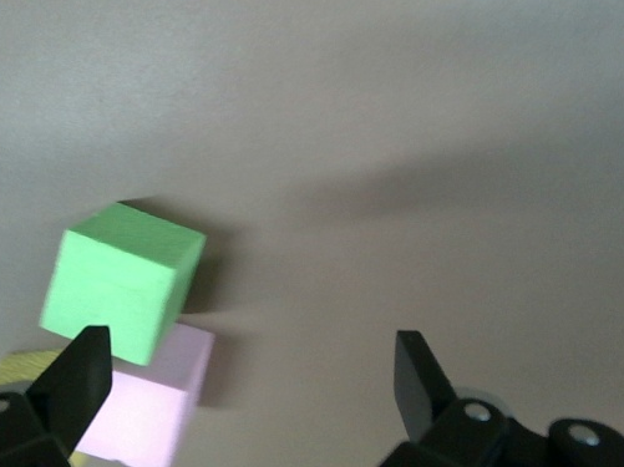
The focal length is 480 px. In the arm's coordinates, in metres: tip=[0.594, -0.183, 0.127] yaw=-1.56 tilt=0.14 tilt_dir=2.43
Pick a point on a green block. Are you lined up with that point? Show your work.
Green block: pixel (126, 264)
Going straight down, the gripper lands at: (287, 233)
Gap right in the picture ≈ -0.077 m
Gap up in the picture ≈ 0.001 m
Picture right, in the arm's axes = (cos(yaw), sin(yaw)) = (cos(-1.56), sin(-1.56)) = (0.011, -1.000)
Picture up, in the arm's axes = (-sin(yaw), cos(yaw)) = (1.000, 0.011)
Move = gap right × picture right + gap up × picture up = -0.077 × (0.011, -1.000) + 0.001 × (1.000, 0.011) = (0.000, 0.077) m
Goal = tip + move = (0.594, -0.183) + (0.000, 0.077) = (0.594, -0.106) m
Length of the move = √(0.000² + 0.077²) = 0.077 m
Lined up (within 0.02 m)? 0.077 ≥ 0.02, so no
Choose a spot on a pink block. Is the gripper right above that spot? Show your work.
Pink block: pixel (143, 417)
Going straight down, the gripper lands at: (287, 233)
Gap right in the picture ≈ -0.076 m
Gap up in the picture ≈ -0.090 m
Picture right, in the arm's axes = (cos(yaw), sin(yaw)) = (cos(-1.56), sin(-1.56)) = (0.011, -1.000)
Picture up, in the arm's axes = (-sin(yaw), cos(yaw)) = (1.000, 0.011)
Move = gap right × picture right + gap up × picture up = -0.076 × (0.011, -1.000) + (-0.090) × (1.000, 0.011) = (-0.091, 0.075) m
Goal = tip + move = (0.594, -0.183) + (-0.091, 0.075) = (0.503, -0.108) m
Length of the move = √((-0.091)² + 0.075²) = 0.118 m
Lined up (within 0.02 m)? 0.118 ≥ 0.02, so no
